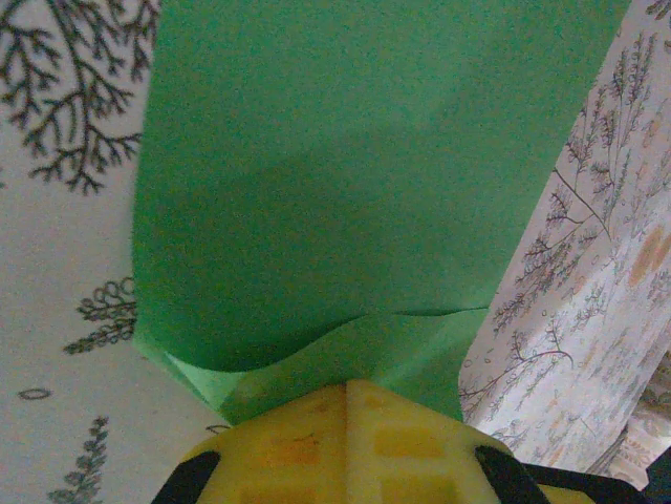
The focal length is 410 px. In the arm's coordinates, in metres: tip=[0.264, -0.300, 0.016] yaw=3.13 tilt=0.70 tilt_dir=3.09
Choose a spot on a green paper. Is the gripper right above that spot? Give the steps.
Green paper: at (346, 165)
Going straight down, the gripper lands at: (343, 399)
Offset right in the picture ≈ 0.001 m
Offset up in the picture ≈ 0.055 m
Picture right, in the arm's axes = (cos(yaw), sin(yaw)) = (cos(3.13), sin(3.13)) = (-1.000, 0.012)
Picture up, in the arm's axes = (-sin(yaw), cos(yaw)) = (-0.012, -1.000)
Move = offset right × picture right + offset up × picture up = 0.001 × (-1.000, 0.012) + 0.055 × (-0.012, -1.000) = (-0.002, -0.055) m
Target = tip + move = (0.264, -0.300) + (-0.002, -0.055) = (0.262, -0.355) m
Length of the move = √((-0.002)² + (-0.055)²) = 0.055 m
Lined up (within 0.02 m)? 0.055 ≥ 0.02, so no
